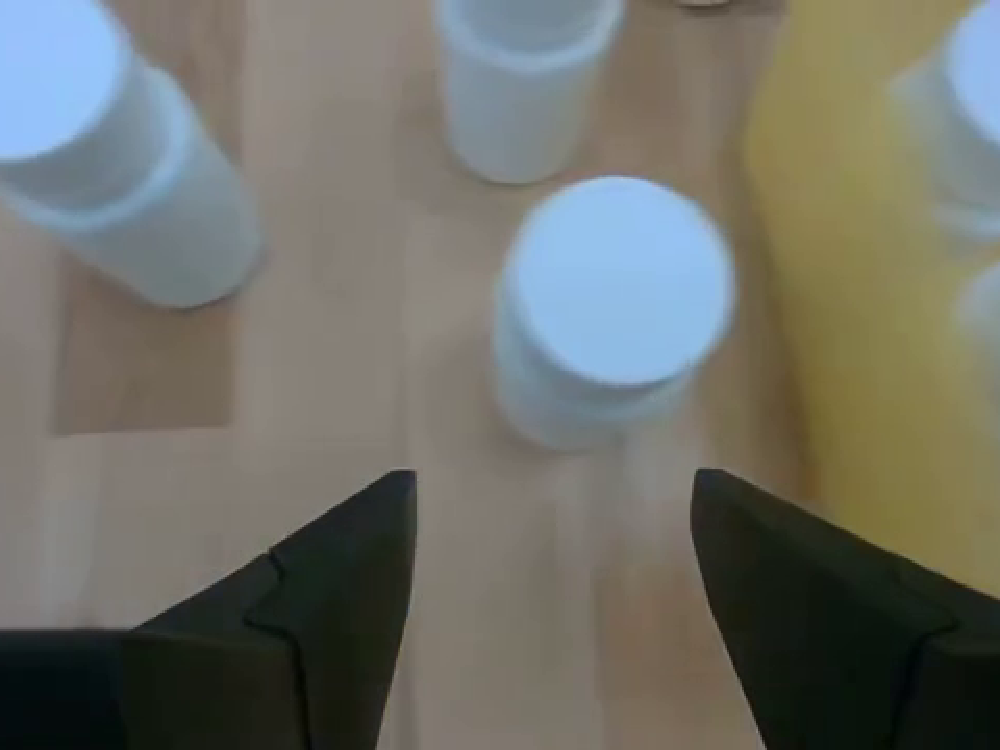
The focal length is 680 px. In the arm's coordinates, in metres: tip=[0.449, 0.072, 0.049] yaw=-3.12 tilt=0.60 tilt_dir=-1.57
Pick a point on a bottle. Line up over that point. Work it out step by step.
Bottle: pixel (38, 96)
Spot straight below the gripper: (532, 511)
Error right in the image: about -0.087 m
Error up in the image: about 0.064 m
Image right, in the arm's axes = (cos(yaw), sin(yaw)) = (cos(-3.12), sin(-3.12)) = (-1.000, -0.022)
Image up, in the arm's axes = (-sin(yaw), cos(yaw)) = (0.022, -1.000)
Move = error right * image right + error up * image up = -0.087 * (-1.000, -0.022) + 0.064 * (0.022, -1.000) = (0.088, -0.062) m
Target = tip + move = (0.449, 0.072) + (0.088, -0.062) = (0.537, 0.010) m
Length of the move = sqrt(0.088^2 + (-0.062)^2) = 0.108 m
Lined up before the move (within 0.02 m)? 0.108 >= 0.02, so no
